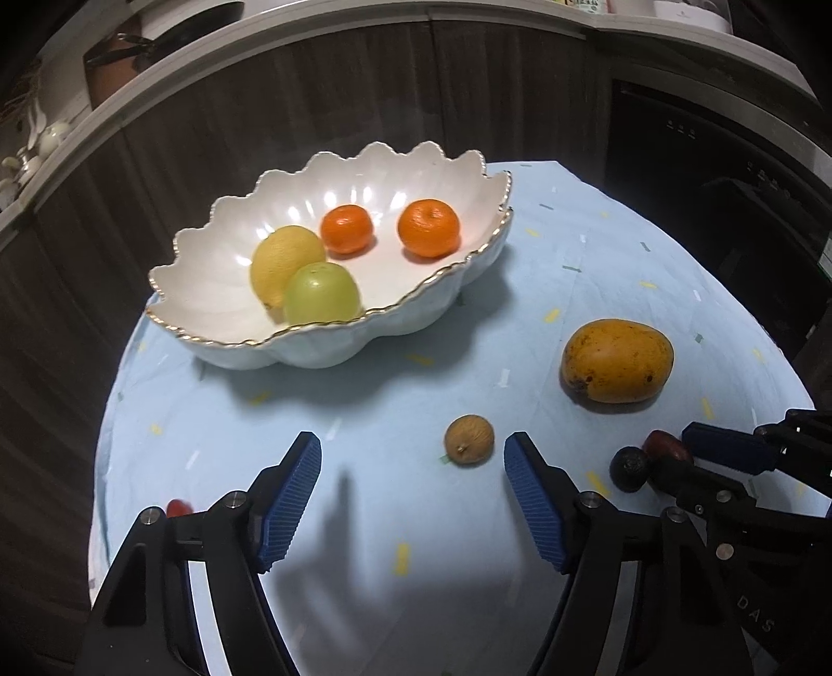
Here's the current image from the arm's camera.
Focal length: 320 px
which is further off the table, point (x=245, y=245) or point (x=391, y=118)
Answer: Point (x=391, y=118).
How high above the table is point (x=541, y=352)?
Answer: 0.0 centimeters.
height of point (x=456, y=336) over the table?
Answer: 0.0 centimeters.
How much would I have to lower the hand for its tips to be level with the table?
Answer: 2.3 centimeters.
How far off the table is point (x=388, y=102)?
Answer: 9.6 centimeters.
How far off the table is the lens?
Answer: 14.5 centimeters.
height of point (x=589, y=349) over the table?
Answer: 2.8 centimeters.
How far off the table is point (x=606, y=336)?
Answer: 3.1 centimeters.
